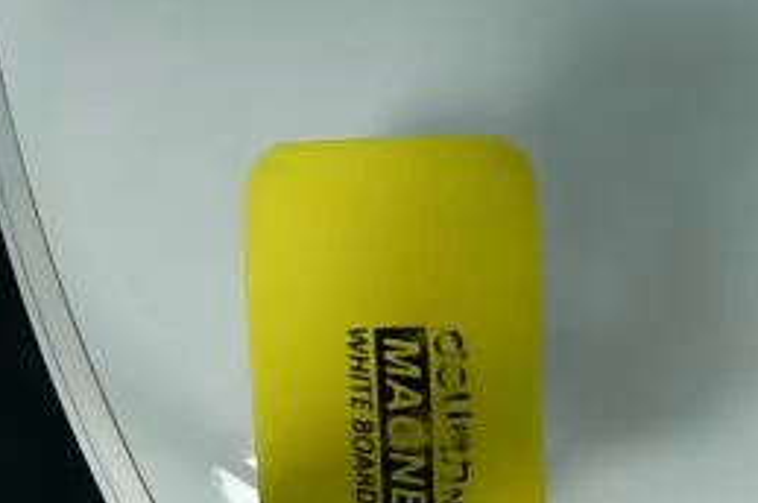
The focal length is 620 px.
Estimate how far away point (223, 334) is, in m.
0.178
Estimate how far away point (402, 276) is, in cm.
9.1
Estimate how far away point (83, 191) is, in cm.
18.4
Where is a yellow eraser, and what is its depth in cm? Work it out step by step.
Location: (396, 247)
Endpoints: (258, 439), (539, 434)
Apparent span = sqrt((539 - 258)^2 + (439 - 434)^2) = 281 px
Physical span: about 4.2 cm
Depth = focal length * physical span / apparent span = 620 * 4.2 / 281 = 9.3 cm
